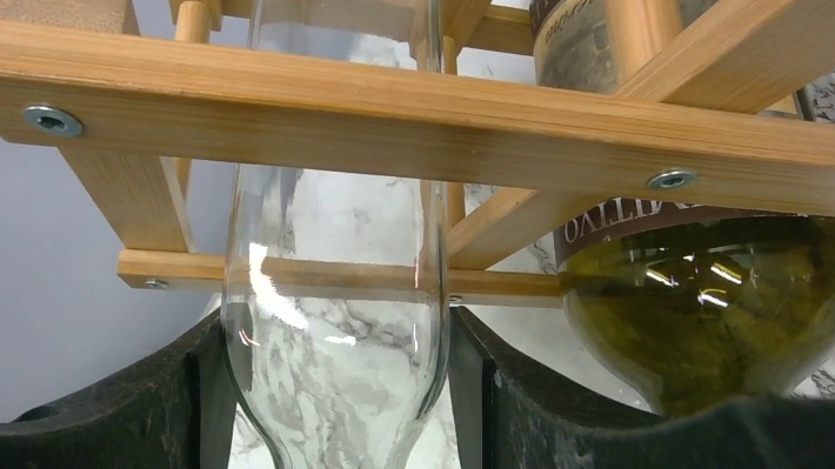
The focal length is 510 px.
**Question:** Should a planner that only sees the left half of the picture be able to grasp the rack seen at x=178, y=101?
**Answer:** yes

**Question:** With col = 1 - int(2 * x / width), which index would the rack seen at x=178, y=101 get, column 0 or column 1?
**Answer:** column 1

